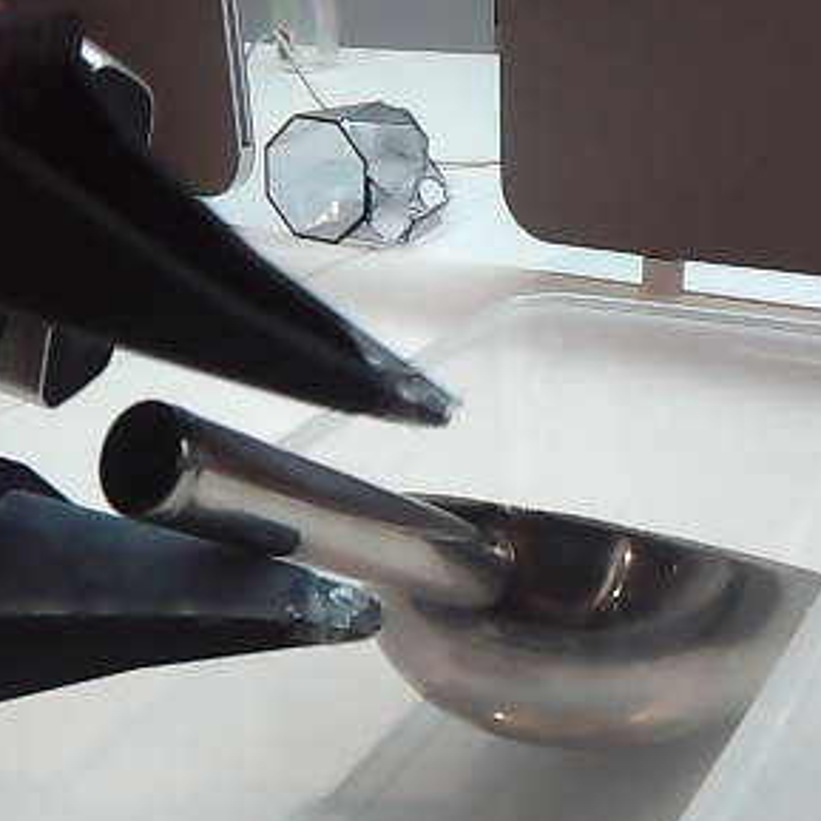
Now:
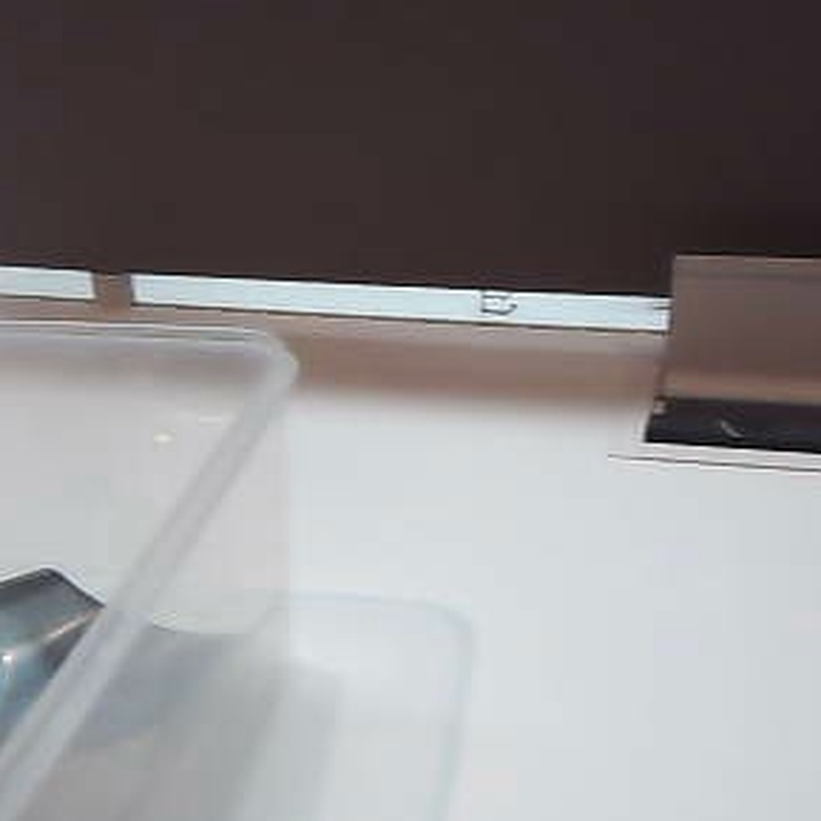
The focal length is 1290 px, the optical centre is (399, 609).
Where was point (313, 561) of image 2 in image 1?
out of view
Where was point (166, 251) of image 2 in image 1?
[733, 243]
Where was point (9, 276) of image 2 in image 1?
[559, 255]
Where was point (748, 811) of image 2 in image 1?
out of view
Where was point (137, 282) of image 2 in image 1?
[689, 270]
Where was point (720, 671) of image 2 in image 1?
out of view
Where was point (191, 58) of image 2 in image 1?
[803, 45]
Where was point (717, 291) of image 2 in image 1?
out of view
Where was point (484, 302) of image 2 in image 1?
out of view
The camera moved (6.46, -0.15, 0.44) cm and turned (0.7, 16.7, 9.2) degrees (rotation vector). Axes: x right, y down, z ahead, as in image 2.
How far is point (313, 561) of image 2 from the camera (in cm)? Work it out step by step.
Same point in image 1: out of view, so can't triangulate
Depth ≈ 47.6 cm
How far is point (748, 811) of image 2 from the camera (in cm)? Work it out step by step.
Same point in image 1: out of view, so can't triangulate
Depth ≈ 34.7 cm
